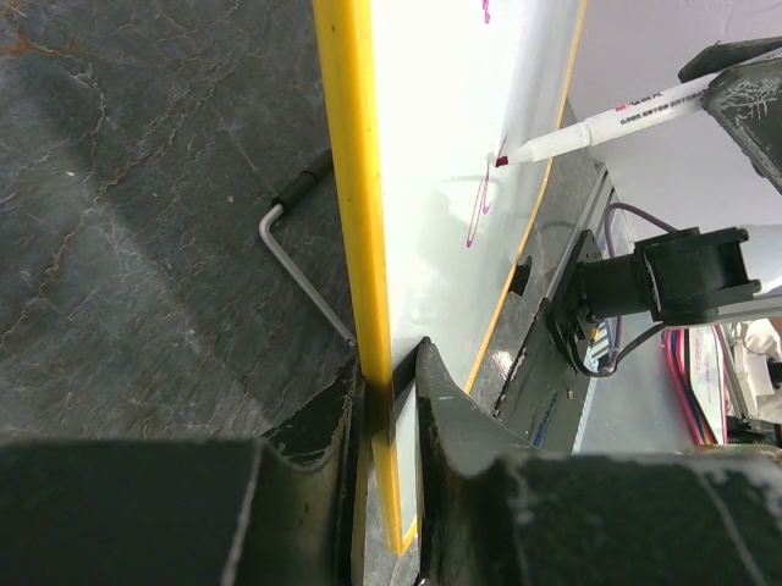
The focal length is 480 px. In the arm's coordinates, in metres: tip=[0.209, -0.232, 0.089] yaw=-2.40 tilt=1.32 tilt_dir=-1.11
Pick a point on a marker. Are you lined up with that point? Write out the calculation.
Marker: pixel (668, 104)
Going straight down, the gripper lands at: (247, 384)
Offset right in the image ≈ 0.050 m
Offset up in the image ≈ 0.080 m
Image right, in the arm's axes = (cos(yaw), sin(yaw)) = (cos(-2.40), sin(-2.40)) = (-0.737, -0.675)
Image up, in the arm's axes = (-sin(yaw), cos(yaw)) = (0.675, -0.737)
Move = offset right × image right + offset up × image up = 0.050 × (-0.737, -0.675) + 0.080 × (0.675, -0.737) = (0.017, -0.093) m
Target = tip + move = (0.209, -0.232) + (0.017, -0.093) = (0.226, -0.325) m
Length of the move = √(0.017² + (-0.093)²) = 0.095 m
Lined up (within 0.02 m)? 0.095 ≥ 0.02, so no
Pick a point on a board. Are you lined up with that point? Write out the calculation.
Board: pixel (438, 84)
Going straight down, the gripper lands at: (247, 384)
Offset right in the image ≈ -0.044 m (measured in the arm's xy plane; from this camera angle, the point appears right of the landing spot)
Offset up in the image ≈ 0.041 m
Image right, in the arm's axes = (cos(yaw), sin(yaw)) = (cos(-2.40), sin(-2.40)) = (-0.737, -0.675)
Image up, in the arm's axes = (-sin(yaw), cos(yaw)) = (0.675, -0.737)
Move = offset right × image right + offset up × image up = -0.044 × (-0.737, -0.675) + 0.041 × (0.675, -0.737) = (0.060, -0.001) m
Target = tip + move = (0.209, -0.232) + (0.060, -0.001) = (0.269, -0.233) m
Length of the move = √(0.060² + (-0.001)²) = 0.060 m
Lined up (within 0.02 m)? 0.060 ≥ 0.02, so no
